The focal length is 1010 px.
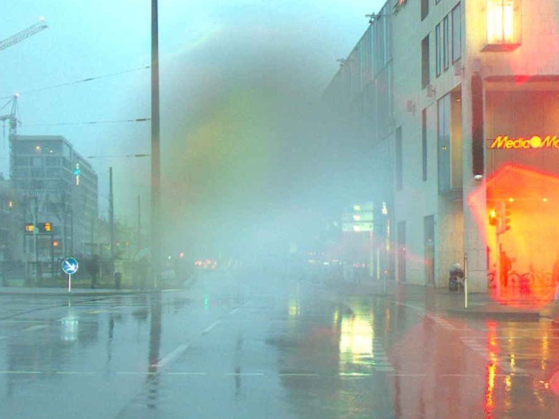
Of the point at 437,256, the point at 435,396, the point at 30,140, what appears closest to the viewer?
the point at 30,140

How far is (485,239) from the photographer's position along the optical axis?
148 feet

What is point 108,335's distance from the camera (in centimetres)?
3919

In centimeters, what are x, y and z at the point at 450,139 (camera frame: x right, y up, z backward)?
(825, 320, -4888)

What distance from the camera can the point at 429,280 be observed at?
54.3 meters

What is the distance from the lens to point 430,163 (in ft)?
174

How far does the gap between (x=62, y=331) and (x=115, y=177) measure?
239 inches

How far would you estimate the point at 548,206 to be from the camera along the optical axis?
5146cm

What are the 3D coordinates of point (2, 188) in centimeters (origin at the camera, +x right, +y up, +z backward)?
(-1065, 77, -3882)

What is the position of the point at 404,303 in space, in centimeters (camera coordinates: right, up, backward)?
(703, -504, -5648)

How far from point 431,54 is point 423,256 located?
1027 centimetres

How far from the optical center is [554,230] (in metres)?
51.5

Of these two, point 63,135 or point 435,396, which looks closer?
point 63,135

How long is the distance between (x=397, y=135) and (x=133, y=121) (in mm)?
21534

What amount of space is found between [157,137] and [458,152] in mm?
14486

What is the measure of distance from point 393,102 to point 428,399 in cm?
2053

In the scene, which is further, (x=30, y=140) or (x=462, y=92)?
(x=462, y=92)

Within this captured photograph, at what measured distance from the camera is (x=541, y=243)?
169 feet

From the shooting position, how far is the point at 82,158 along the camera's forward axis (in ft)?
129

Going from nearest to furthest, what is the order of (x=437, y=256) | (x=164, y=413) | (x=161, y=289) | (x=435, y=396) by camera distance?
(x=164, y=413) < (x=161, y=289) < (x=437, y=256) < (x=435, y=396)

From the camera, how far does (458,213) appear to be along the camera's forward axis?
51.1m

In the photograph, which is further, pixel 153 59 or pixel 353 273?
pixel 353 273

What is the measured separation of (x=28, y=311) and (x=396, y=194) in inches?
1161
